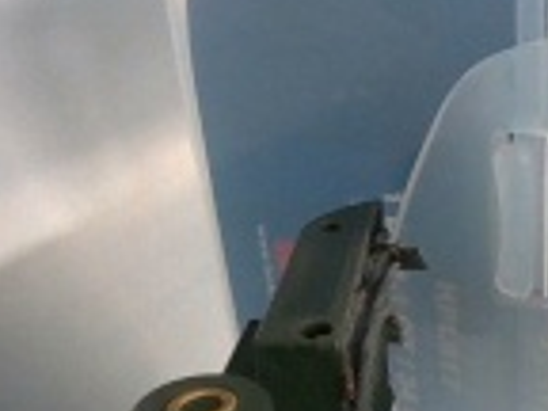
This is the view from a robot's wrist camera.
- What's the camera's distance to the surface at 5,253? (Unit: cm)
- 15.7 cm or so.
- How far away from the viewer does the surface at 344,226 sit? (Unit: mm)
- It's about 102 mm away.
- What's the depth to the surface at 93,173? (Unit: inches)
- Somewhere near 6.9 in.
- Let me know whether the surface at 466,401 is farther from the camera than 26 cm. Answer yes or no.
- No.
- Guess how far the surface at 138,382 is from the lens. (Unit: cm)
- Looks like 15.9 cm.
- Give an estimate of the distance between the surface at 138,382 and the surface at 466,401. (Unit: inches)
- They're about 2.8 in apart.
